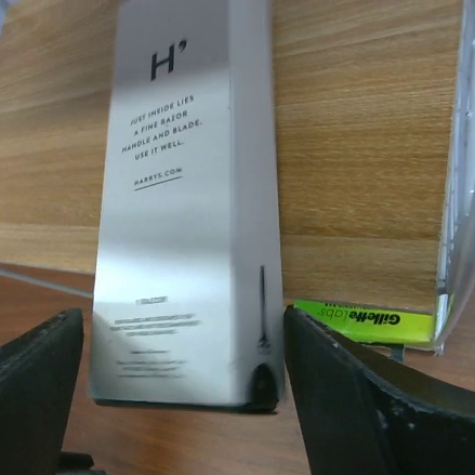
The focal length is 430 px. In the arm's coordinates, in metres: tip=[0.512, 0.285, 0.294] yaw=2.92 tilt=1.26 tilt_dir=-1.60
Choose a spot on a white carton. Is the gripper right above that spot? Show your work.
White carton: pixel (187, 313)
Spot straight below the gripper: (181, 317)
Gap right in the image ≈ 0.012 m
Gap up in the image ≈ -0.002 m
Image right, in the arm's axes = (cos(yaw), sin(yaw)) = (cos(2.92), sin(2.92)) = (-0.976, 0.220)
Image up, in the arm's axes = (-sin(yaw), cos(yaw)) = (-0.220, -0.976)
Move = gap right · image right + gap up · image up = 0.012 · (-0.976, 0.220) + (-0.002) · (-0.220, -0.976) = (-0.011, 0.005) m
New position = tip + move = (0.512, 0.285) + (-0.011, 0.005) = (0.501, 0.290) m
Length of the move = √((-0.011)² + 0.005²) = 0.012 m
Lined up (within 0.02 m)? 0.012 < 0.02, so yes
